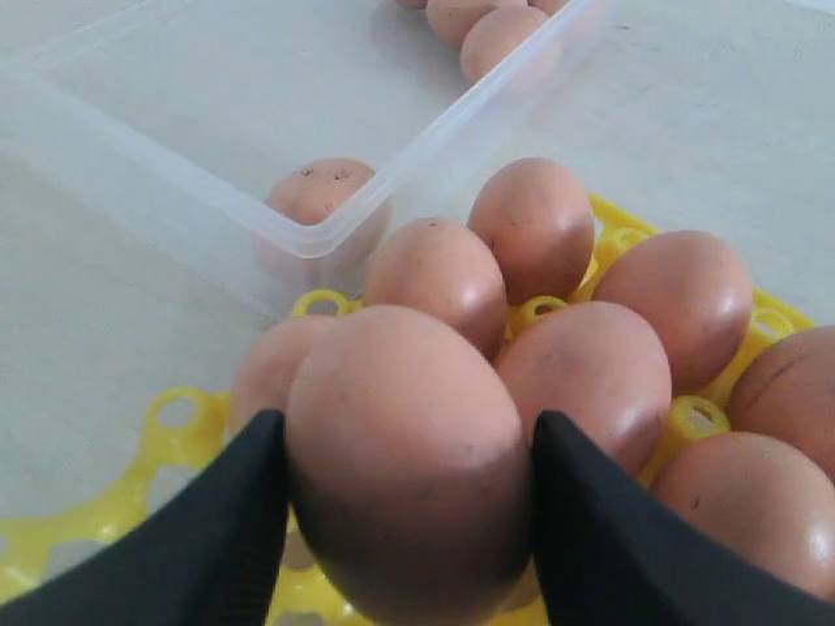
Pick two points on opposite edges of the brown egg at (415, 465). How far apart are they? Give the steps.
Real span: about 3.7 cm
Endpoints: (290, 465), (529, 465)
Span in the image = 529 - 290 = 239 px
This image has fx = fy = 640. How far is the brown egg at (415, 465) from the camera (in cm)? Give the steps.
Depth = focal length * real span / span in the image = 640 * 3.7 / 239 = 9.9 cm
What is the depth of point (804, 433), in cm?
16.3
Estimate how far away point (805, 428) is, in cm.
16.3
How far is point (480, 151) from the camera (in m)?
0.321
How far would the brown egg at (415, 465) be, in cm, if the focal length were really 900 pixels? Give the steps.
Depth = focal length * real span / span in the image = 900 * 3.7 / 239 = 13.9 cm
